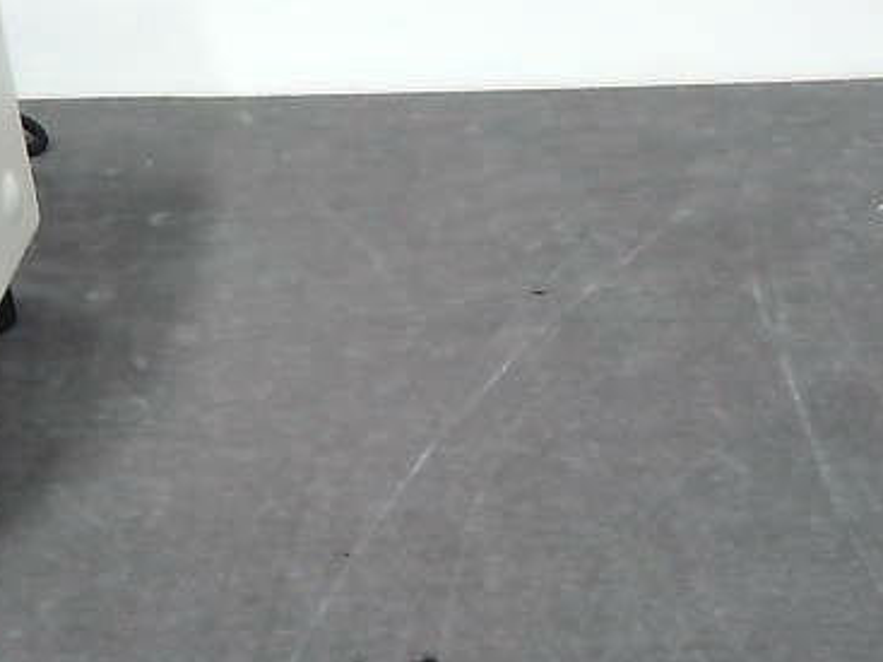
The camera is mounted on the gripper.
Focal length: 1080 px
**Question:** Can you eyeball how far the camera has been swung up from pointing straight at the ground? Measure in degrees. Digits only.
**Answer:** 61

